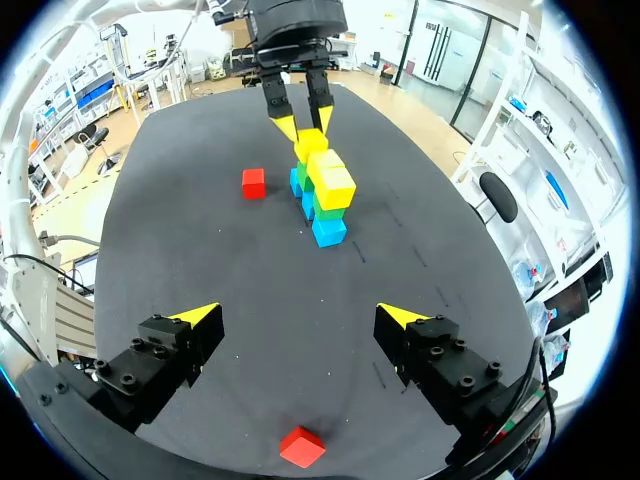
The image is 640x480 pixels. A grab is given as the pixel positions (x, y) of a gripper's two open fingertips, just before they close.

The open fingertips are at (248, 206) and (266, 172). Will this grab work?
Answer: Yes

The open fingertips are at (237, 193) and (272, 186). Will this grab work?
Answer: No

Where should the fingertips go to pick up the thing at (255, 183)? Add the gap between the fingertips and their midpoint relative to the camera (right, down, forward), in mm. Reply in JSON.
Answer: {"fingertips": [[245, 201], [266, 177]], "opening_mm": 53, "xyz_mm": [-71, -63, 290]}

